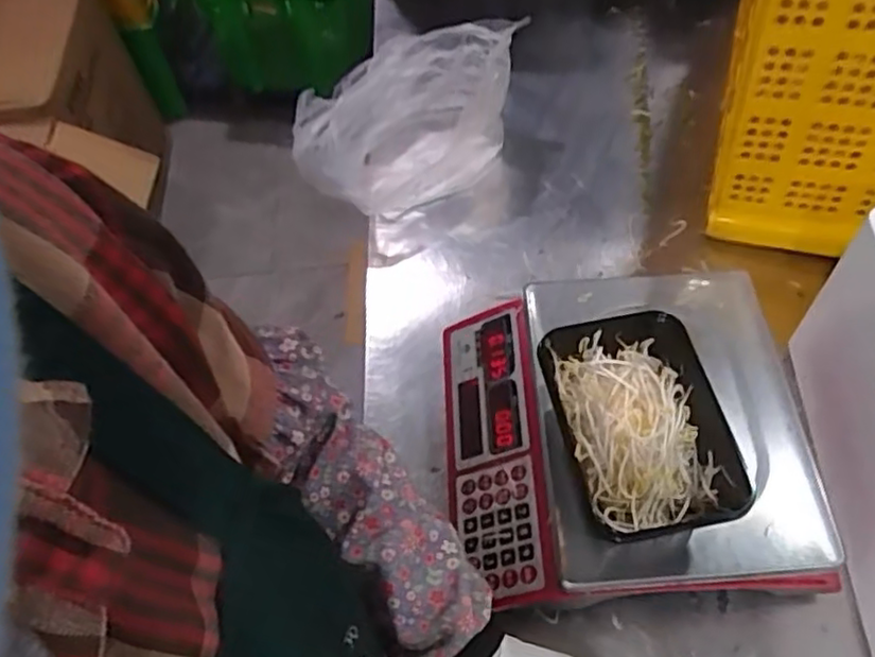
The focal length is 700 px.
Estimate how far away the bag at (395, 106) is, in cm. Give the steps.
Opposite edges: (294, 117), (528, 20)
True size ≈ 31.6 cm
Apparent size = √((528 - 294)² + (117 - 20)²) = 253 px
Depth = focal length × true size / apparent size = 700 × 31.6 / 253 = 87.4 cm
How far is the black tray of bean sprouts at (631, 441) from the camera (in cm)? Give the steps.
Opposite edges: (609, 317), (680, 529)
True size ≈ 17.7 cm
Apparent size = √((680 - 609)² + (529 - 317)²) = 224 px
Depth = focal length × true size / apparent size = 700 × 17.7 / 224 = 55.3 cm
